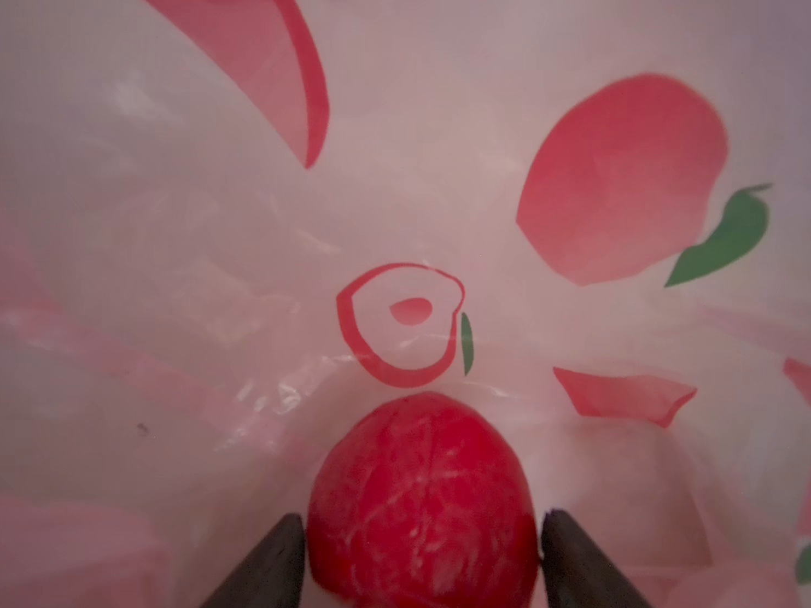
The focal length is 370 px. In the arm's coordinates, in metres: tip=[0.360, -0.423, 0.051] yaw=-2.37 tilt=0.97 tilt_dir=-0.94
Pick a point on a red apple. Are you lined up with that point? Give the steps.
Red apple: pixel (420, 500)
Spot straight below the gripper: (420, 532)
Gap right in the image ≈ -0.004 m
Gap up in the image ≈ 0.006 m
Image right, in the arm's axes = (cos(yaw), sin(yaw)) = (cos(-2.37), sin(-2.37)) = (-0.717, -0.697)
Image up, in the arm's axes = (-sin(yaw), cos(yaw)) = (0.697, -0.717)
Move = gap right × image right + gap up × image up = -0.004 × (-0.717, -0.697) + 0.006 × (0.697, -0.717) = (0.007, -0.002) m
Target = tip + move = (0.360, -0.423) + (0.007, -0.002) = (0.367, -0.425) m
Length of the move = √(0.007² + (-0.002)²) = 0.007 m
Lined up (within 0.02 m)? 0.007 < 0.02, so yes
